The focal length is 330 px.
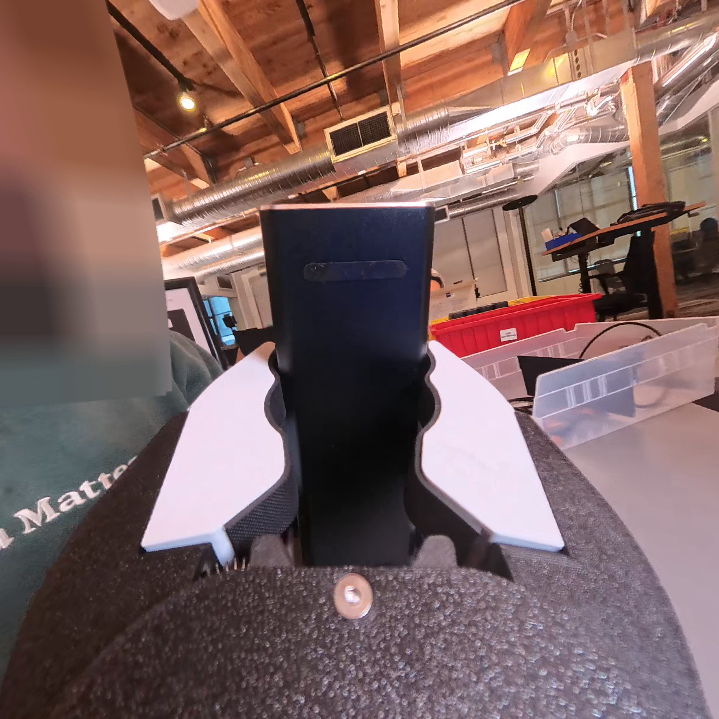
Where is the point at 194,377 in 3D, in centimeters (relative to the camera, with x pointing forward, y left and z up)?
(40.9, 20.9, -2.5)

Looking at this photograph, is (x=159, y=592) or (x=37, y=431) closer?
(x=159, y=592)

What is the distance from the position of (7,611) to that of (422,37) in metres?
3.512

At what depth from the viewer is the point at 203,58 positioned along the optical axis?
284.4 centimetres

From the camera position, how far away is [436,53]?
11.550 ft

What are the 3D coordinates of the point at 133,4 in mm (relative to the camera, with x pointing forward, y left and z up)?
(2299, 1571, 2449)

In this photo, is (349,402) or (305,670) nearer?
(305,670)

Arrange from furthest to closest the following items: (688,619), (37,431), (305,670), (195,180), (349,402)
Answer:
(195,180), (37,431), (688,619), (349,402), (305,670)

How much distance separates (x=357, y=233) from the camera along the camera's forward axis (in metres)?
0.092

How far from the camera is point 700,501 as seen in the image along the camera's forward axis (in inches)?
10.58

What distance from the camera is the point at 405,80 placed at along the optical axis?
3795mm

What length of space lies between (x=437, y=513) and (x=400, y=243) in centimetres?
7.1

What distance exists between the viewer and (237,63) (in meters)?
2.560

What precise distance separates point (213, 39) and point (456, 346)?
9.470 feet

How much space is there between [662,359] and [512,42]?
441.6cm

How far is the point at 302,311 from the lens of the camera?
0.318 feet

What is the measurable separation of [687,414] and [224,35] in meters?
3.412

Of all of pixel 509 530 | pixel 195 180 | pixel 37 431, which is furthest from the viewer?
pixel 195 180

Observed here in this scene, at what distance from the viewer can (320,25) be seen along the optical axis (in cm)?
287.1

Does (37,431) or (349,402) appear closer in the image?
(349,402)

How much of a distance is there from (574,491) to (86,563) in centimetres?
9.5

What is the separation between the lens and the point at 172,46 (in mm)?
2667

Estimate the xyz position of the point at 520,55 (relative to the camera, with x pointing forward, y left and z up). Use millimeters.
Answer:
(3363, -1589, 3005)
